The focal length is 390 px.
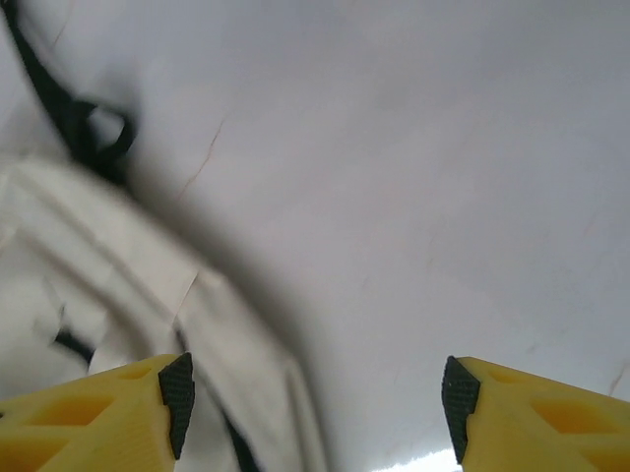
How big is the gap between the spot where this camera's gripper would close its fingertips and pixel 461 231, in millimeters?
127

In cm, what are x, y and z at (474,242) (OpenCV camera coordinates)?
(7.9, 0.3, 18.9)

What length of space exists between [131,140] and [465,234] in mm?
233

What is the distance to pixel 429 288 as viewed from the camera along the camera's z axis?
20.2 centimetres

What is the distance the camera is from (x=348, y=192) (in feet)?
0.702

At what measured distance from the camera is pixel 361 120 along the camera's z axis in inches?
8.09

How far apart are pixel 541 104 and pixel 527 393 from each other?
14.5 cm

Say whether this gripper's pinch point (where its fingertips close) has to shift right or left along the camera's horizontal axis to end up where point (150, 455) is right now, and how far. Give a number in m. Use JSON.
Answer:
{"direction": "left", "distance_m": 0.032}

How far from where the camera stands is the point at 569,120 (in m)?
0.166

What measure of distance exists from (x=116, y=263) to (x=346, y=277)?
0.155m

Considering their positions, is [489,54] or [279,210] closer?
[489,54]

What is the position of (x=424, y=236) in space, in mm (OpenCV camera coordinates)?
(58, 0, 200)

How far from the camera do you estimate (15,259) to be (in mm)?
290

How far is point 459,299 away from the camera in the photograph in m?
0.196

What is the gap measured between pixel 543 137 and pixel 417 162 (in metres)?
0.056

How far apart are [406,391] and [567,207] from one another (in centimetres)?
12.5

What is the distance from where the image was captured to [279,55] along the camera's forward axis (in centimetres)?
22.1

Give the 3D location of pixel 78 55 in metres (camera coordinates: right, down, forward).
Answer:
(-0.180, -0.138, 0.293)

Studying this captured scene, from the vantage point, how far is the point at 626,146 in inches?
6.26

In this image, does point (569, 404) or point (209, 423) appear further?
point (209, 423)

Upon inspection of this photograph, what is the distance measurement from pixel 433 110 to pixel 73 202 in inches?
9.31

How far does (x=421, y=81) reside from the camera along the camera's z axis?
0.190 m

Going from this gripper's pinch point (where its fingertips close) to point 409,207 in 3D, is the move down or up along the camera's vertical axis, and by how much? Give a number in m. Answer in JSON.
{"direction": "up", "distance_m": 0.048}

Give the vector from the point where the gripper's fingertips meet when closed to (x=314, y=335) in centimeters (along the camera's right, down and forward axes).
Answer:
(-0.1, 2.7, 14.2)

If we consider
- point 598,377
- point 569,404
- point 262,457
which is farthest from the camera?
point 262,457

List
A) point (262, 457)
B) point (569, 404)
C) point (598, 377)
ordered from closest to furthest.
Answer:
point (569, 404) → point (598, 377) → point (262, 457)

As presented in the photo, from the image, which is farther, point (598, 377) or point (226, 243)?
point (226, 243)
